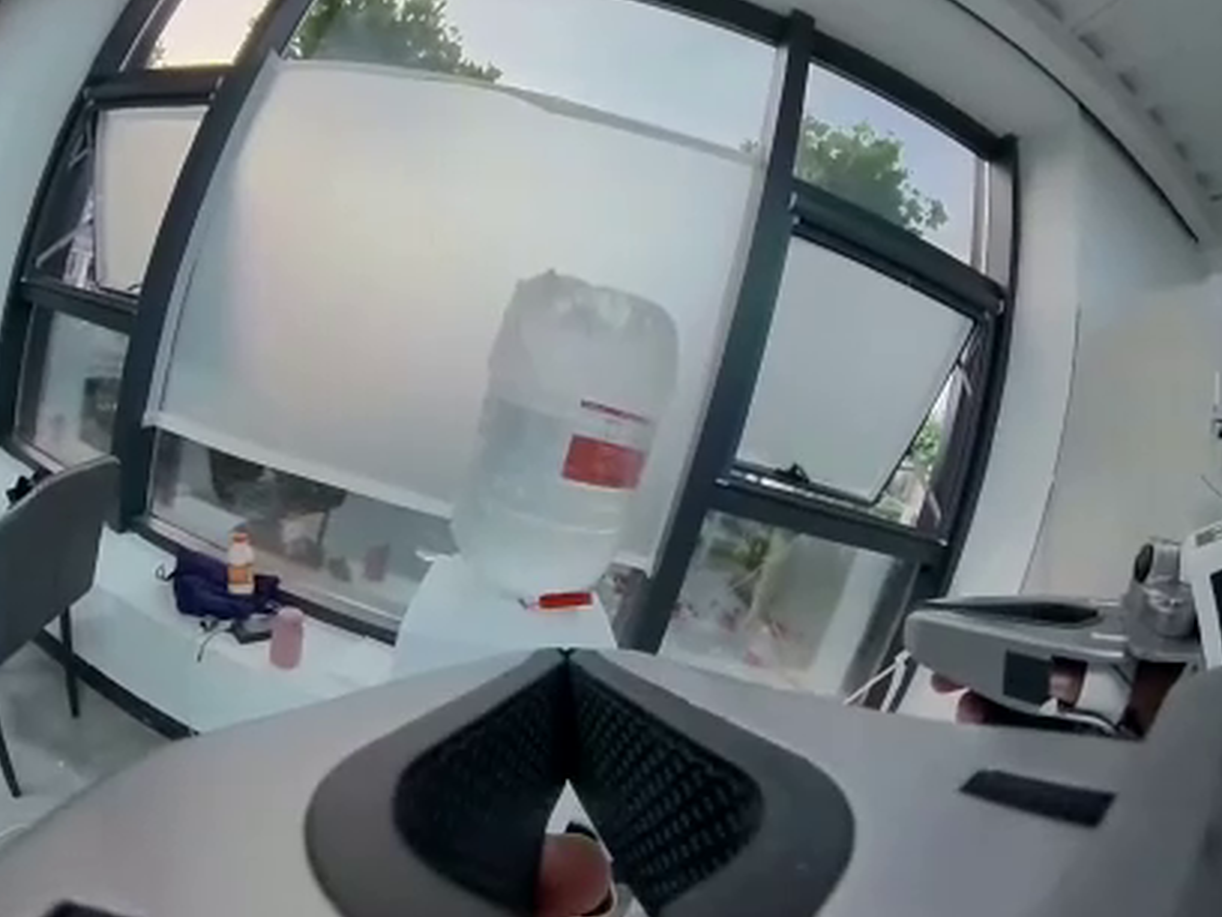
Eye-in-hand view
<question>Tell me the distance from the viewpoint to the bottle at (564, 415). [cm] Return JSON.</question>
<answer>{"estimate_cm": 54}</answer>
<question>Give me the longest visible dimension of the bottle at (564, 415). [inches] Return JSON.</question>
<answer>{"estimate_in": 16}</answer>
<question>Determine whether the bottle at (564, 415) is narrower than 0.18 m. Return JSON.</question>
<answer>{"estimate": false}</answer>
